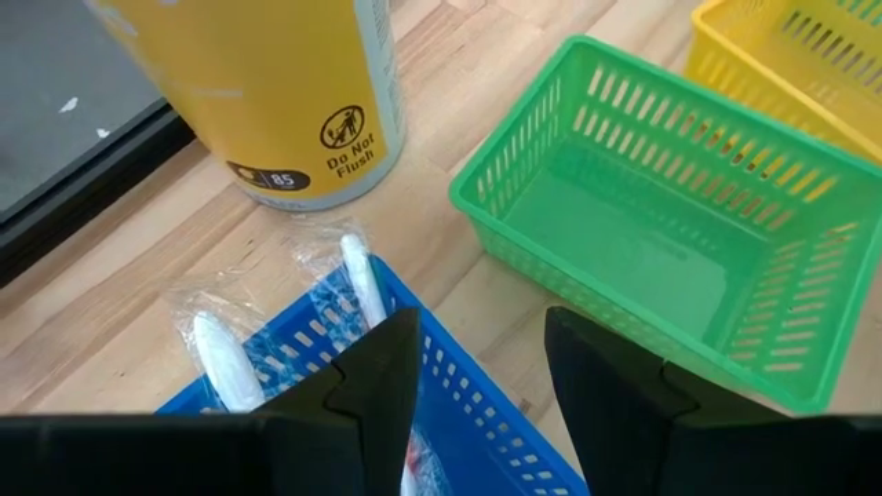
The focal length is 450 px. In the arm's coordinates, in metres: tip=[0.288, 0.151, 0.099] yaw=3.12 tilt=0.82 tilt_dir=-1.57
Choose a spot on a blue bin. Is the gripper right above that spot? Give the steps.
Blue bin: pixel (473, 422)
Spot straight below the gripper: (478, 372)
Error right in the picture ≈ -0.001 m
Error up in the picture ≈ -0.013 m
Picture right, in the arm's axes = (cos(yaw), sin(yaw)) = (cos(3.12), sin(3.12)) = (-1.000, 0.022)
Picture up, in the arm's axes = (-sin(yaw), cos(yaw)) = (-0.022, -1.000)
Move = error right · picture right + error up · picture up = -0.001 · (-1.000, 0.022) + (-0.013) · (-0.022, -1.000) = (0.001, 0.013) m
Goal = tip + move = (0.288, 0.151) + (0.001, 0.013) = (0.289, 0.164) m
Distance to move = √(0.001² + 0.013²) = 0.013 m
Lined up (within 0.02 m)? 0.013 < 0.02, so yes
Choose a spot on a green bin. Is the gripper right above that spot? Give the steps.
Green bin: pixel (677, 248)
Spot straight below the gripper: (478, 372)
Error right in the picture ≈ 0.107 m
Error up in the picture ≈ 0.072 m
Picture right, in the arm's axes = (cos(yaw), sin(yaw)) = (cos(3.12), sin(3.12)) = (-1.000, 0.022)
Picture up, in the arm's axes = (-sin(yaw), cos(yaw)) = (-0.022, -1.000)
Move = error right · picture right + error up · picture up = 0.107 · (-1.000, 0.022) + 0.072 · (-0.022, -1.000) = (-0.109, -0.070) m
Goal = tip + move = (0.288, 0.151) + (-0.109, -0.070) = (0.179, 0.081) m
Distance to move = √((-0.109)² + (-0.070)²) = 0.130 m
Lined up (within 0.02 m)? 0.130 ≥ 0.02, so no
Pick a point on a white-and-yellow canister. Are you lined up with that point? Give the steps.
White-and-yellow canister: pixel (298, 95)
Spot straight below the gripper: (478, 372)
Error right in the picture ≈ -0.066 m
Error up in the picture ≈ 0.096 m
Picture right, in the arm's axes = (cos(yaw), sin(yaw)) = (cos(3.12), sin(3.12)) = (-1.000, 0.022)
Picture up, in the arm's axes = (-sin(yaw), cos(yaw)) = (-0.022, -1.000)
Move = error right · picture right + error up · picture up = -0.066 · (-1.000, 0.022) + 0.096 · (-0.022, -1.000) = (0.064, -0.097) m
Goal = tip + move = (0.288, 0.151) + (0.064, -0.097) = (0.352, 0.054) m
Distance to move = √(0.064² + (-0.097)²) = 0.116 m
Lined up (within 0.02 m)? 0.116 ≥ 0.02, so no
